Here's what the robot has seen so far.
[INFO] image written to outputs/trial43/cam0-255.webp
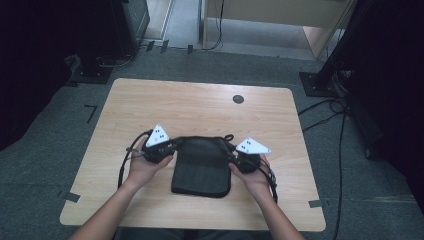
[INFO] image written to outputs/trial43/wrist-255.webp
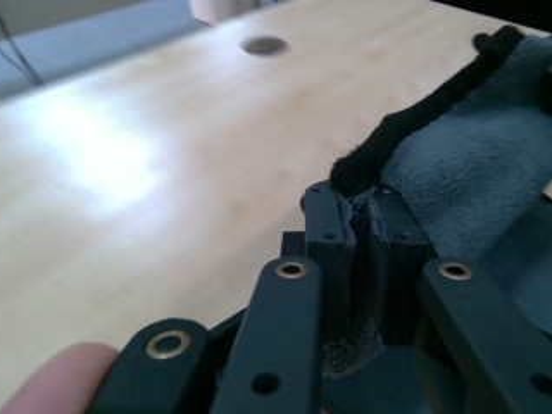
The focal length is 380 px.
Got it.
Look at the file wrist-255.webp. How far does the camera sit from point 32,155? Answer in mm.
294
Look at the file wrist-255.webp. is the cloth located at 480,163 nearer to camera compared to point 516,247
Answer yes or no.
Yes.
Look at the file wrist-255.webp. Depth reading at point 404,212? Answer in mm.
93
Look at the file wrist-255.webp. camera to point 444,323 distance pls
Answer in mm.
61
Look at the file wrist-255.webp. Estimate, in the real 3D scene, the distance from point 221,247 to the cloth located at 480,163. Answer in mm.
147
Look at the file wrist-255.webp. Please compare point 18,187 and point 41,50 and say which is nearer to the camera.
point 18,187
